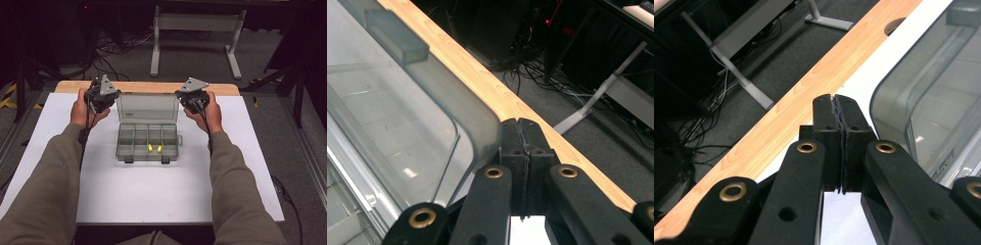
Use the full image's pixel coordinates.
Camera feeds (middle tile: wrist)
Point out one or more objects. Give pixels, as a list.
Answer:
- lid (385, 107)

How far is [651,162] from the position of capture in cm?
153.9

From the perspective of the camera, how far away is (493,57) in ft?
5.077

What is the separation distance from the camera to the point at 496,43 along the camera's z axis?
1473 mm

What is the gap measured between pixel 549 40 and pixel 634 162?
3.799ft

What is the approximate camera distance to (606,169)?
52.65 inches

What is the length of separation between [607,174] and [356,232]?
1425 mm

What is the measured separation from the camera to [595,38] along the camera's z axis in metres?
1.606

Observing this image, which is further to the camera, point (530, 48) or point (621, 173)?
point (530, 48)

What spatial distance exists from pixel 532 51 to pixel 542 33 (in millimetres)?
163

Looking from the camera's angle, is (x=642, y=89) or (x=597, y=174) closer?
(x=597, y=174)

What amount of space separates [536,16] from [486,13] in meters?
0.450

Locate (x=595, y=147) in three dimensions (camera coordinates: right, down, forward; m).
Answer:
(0.692, 0.165, 1.439)

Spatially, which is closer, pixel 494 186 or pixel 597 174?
pixel 494 186

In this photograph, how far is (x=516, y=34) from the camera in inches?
56.45

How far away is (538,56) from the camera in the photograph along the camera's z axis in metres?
1.970

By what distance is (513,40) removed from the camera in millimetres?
1438

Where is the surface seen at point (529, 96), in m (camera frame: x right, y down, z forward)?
(0.282, -0.187, 1.581)
